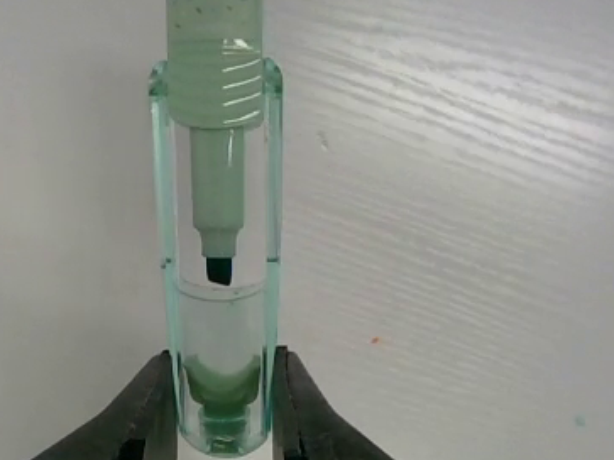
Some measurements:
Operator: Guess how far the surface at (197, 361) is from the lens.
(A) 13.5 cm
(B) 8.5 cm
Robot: (A)
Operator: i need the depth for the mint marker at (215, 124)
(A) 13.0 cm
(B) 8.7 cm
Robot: (A)
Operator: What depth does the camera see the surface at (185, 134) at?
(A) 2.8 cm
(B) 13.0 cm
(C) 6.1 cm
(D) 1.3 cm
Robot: (B)
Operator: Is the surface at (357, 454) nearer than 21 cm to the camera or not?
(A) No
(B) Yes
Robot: (B)
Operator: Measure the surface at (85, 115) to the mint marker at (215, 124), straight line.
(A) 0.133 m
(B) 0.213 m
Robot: (A)
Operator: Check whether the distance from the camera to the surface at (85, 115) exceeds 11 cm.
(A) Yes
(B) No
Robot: (A)
